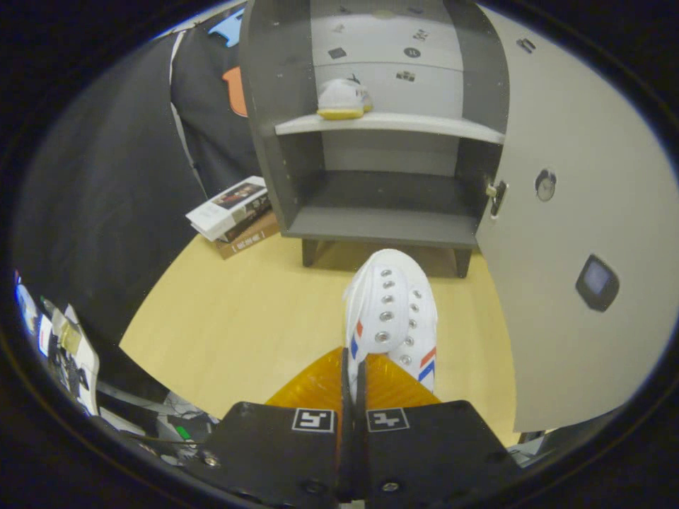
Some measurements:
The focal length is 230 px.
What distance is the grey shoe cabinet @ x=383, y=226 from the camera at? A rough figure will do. 43 cm or so.
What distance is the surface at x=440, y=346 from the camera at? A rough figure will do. 33 cm or so.
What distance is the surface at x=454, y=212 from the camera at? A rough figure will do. 44 cm or so.
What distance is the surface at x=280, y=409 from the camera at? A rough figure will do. 7 cm or so.
